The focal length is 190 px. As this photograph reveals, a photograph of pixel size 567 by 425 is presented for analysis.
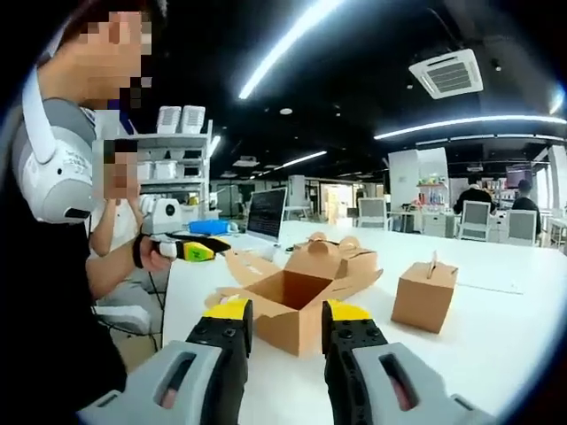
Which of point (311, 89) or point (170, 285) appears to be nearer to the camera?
point (170, 285)

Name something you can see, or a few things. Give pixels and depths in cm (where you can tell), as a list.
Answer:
- single closed box (423, 297): 20.4 cm
- opened paper box (282, 311)

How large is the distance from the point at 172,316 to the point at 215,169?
5582 millimetres

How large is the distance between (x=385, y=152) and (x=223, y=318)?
227.62 inches

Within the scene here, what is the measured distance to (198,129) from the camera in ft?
6.64

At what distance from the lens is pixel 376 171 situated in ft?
16.41

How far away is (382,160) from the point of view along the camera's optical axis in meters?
4.87

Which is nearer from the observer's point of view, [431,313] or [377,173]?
[431,313]

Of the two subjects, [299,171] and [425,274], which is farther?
[299,171]

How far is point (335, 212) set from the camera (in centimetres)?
522.6

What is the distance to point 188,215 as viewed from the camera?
202.0 centimetres

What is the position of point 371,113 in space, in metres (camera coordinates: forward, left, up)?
(2.928, -1.621, 1.916)

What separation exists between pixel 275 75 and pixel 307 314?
9.217 feet

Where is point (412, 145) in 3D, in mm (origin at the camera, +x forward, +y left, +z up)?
(4026, -3447, 1877)

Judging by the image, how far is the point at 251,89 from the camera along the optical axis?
221.6 centimetres

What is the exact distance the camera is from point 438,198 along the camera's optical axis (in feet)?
9.14

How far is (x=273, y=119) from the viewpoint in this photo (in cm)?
346.0

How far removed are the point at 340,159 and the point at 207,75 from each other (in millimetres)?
4227
